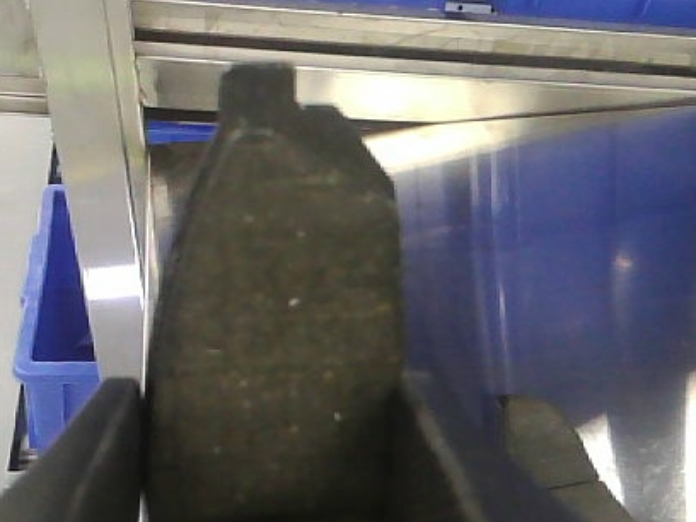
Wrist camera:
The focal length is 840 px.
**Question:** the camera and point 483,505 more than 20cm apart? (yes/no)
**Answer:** No.

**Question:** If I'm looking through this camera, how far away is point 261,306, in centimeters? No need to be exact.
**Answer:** Approximately 11cm.

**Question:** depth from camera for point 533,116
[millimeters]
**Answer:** About 669mm from the camera.

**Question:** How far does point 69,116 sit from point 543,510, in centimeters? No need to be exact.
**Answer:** About 55cm, straight-line.

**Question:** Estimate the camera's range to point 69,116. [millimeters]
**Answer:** Estimated at 576mm.

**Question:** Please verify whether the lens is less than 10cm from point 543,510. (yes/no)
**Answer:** Yes.

